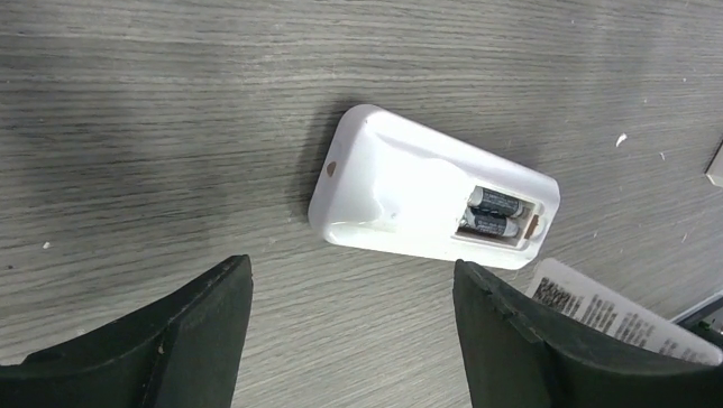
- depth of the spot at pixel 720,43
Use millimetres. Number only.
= 317
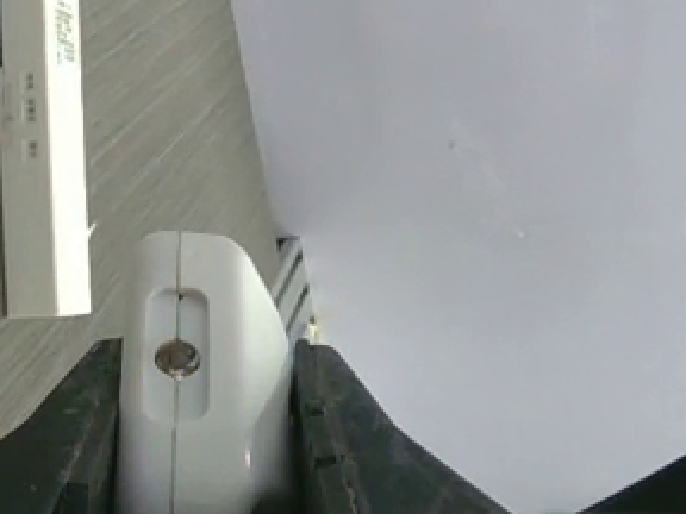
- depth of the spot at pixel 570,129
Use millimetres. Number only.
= 732
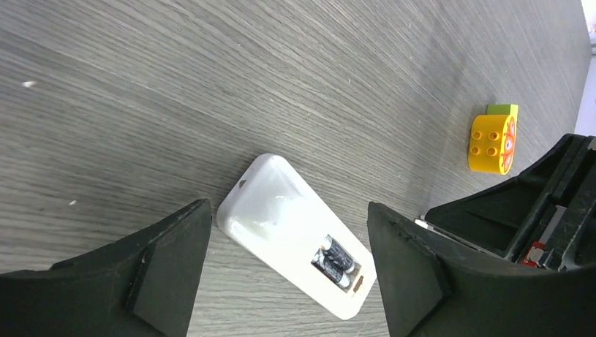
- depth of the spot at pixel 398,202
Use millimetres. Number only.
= 269
